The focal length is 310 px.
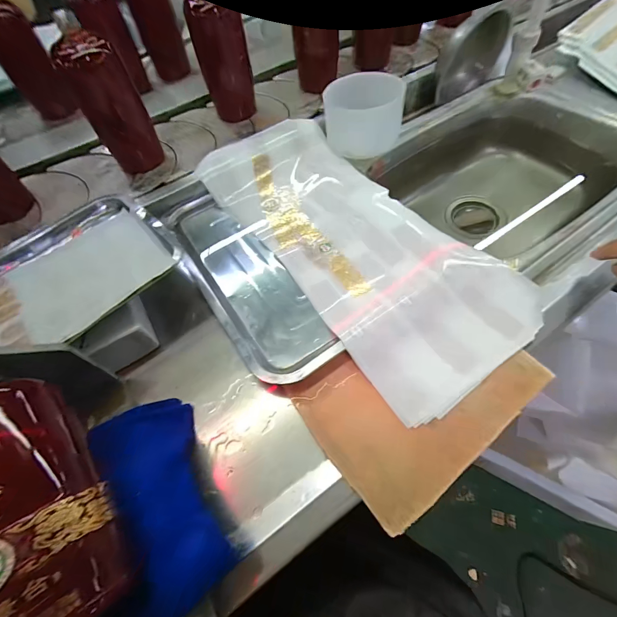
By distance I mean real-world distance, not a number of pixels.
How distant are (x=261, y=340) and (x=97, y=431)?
0.591ft

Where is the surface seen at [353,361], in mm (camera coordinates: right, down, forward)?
(47, 55, 320)

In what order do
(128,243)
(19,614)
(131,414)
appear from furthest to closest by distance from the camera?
(128,243) > (131,414) > (19,614)

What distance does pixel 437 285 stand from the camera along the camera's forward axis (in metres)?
0.35

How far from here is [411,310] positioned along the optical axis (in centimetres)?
34.1

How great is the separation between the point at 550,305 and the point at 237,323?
0.35m

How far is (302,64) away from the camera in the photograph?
1.876 feet

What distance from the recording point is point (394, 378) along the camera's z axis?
1.015 ft

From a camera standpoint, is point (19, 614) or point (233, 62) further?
point (233, 62)

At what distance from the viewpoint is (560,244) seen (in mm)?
392

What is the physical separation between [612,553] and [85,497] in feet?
3.50

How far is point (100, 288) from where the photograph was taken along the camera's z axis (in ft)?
1.20

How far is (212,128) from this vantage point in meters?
0.57

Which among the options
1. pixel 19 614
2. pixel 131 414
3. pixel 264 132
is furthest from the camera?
pixel 264 132

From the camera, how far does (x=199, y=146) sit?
54.6 cm

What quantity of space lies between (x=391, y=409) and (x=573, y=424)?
591 millimetres

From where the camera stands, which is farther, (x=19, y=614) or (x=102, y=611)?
(x=102, y=611)

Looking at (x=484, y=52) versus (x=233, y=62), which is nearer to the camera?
(x=233, y=62)

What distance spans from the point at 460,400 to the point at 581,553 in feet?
2.81

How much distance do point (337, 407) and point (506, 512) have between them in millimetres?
825

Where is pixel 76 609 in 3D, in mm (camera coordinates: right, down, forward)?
(-126, 164, 169)

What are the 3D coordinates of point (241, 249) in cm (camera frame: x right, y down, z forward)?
(-9.3, -8.2, 43.5)

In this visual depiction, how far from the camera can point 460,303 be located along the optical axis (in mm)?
341
